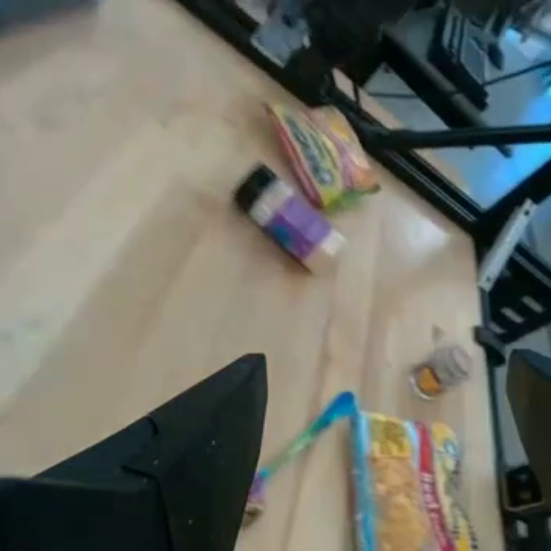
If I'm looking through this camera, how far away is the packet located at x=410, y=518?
The depth is 35.9 centimetres.
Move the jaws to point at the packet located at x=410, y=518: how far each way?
4.3 centimetres right and 22.9 centimetres down to line up with the packet located at x=410, y=518.
